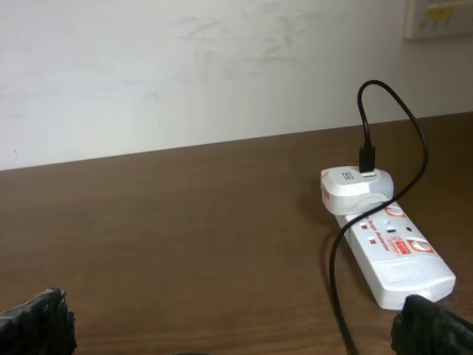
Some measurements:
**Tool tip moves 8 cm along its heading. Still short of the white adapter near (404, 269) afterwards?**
Yep.

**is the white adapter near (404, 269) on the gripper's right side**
Yep.

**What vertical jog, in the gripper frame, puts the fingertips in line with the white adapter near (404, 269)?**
Down by 11.5 cm.

